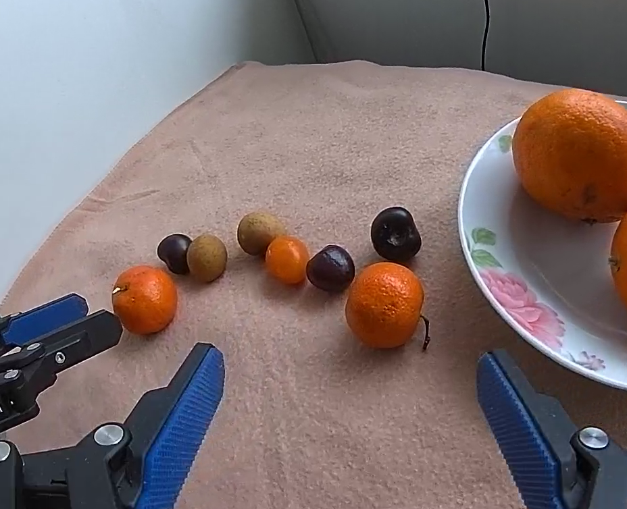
further back: the surface at (147,107) or the surface at (243,447) ... The surface at (147,107)
closest to lens, the surface at (59,28) or the surface at (440,396) ... The surface at (440,396)
deeper object, the surface at (444,166) vs the surface at (23,244) ... The surface at (23,244)
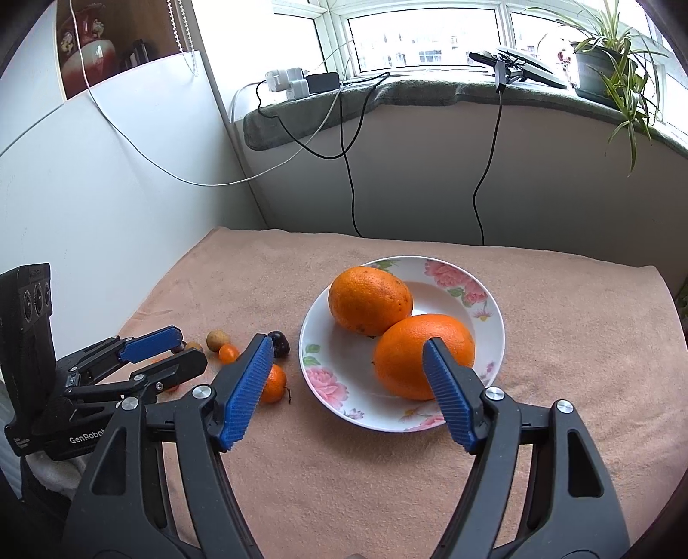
further back: the surface at (489,73) or the surface at (554,187) ... The surface at (489,73)
closest to lens, the surface at (191,287) or the surface at (379,376) ... The surface at (379,376)
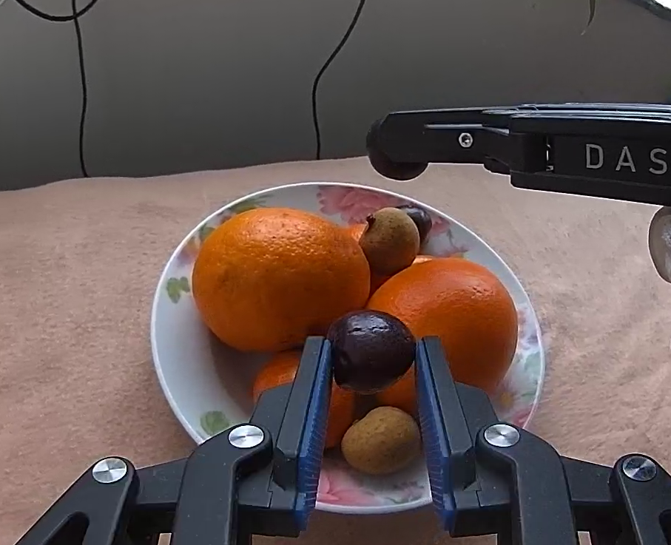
further back: the surface at (163,58) or the surface at (348,228) ... The surface at (163,58)
closest to lens, the surface at (601,56) or the surface at (276,288) ... The surface at (276,288)
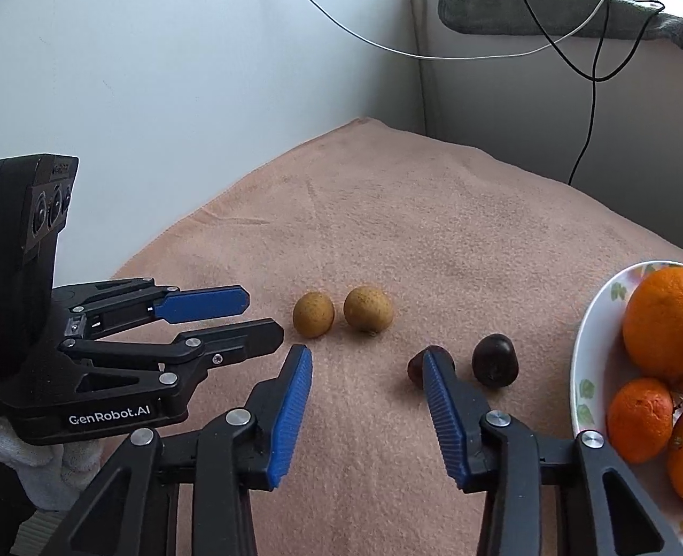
further back: the surface at (612,81) or the surface at (296,525) ... The surface at (612,81)
closest to lens, the surface at (115,223) or the surface at (643,296) ... The surface at (643,296)
